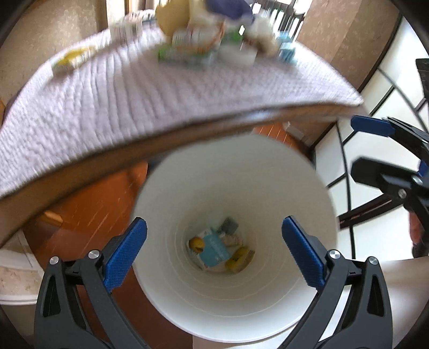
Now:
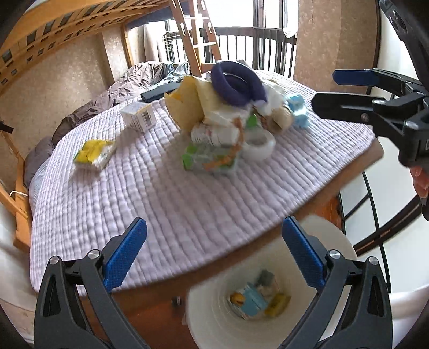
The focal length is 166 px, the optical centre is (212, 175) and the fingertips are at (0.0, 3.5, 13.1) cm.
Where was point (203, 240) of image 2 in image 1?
[157, 106]
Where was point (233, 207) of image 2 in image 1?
[200, 86]
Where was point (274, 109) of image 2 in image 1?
[261, 33]
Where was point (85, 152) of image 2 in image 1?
[65, 58]
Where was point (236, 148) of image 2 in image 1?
[214, 40]
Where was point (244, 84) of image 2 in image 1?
[234, 3]
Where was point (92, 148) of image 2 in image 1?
[74, 53]
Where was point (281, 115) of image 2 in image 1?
[267, 38]
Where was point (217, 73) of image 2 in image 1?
out of view
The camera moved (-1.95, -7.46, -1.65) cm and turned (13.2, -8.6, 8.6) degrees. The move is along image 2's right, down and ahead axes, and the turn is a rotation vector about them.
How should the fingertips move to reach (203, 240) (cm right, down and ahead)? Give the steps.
Match in image 1: (157, 106)
Lens distortion: too large to triangulate
Depth ≈ 13.8 cm
Right of the camera ≈ -0.8 cm
Down from the camera ≈ 5.7 cm
Offset = (right, down, depth) - fingertips = (-0.8, 5.7, 13.8) - (0.0, 3.5, 13.1) = (-0.8, 2.2, 0.7) cm
If I closed now, would that point be between the fingertips? no
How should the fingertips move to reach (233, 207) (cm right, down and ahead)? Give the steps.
Match in image 1: (200, 86)
Lens distortion: too large to triangulate
Depth ≈ 15.7 cm
Right of the camera = (x - centre x) · depth / focal length = (233 - 212) · 15.7 / 166 = 2.0 cm
Down from the camera = (y - centre y) · depth / focal length = (207 - 175) · 15.7 / 166 = 3.0 cm
Offset = (right, down, depth) - fingertips = (2.0, 3.0, 15.7) - (0.0, 3.5, 13.1) = (2.0, -0.5, 2.6) cm
If I closed now, would that point be between the fingertips? no
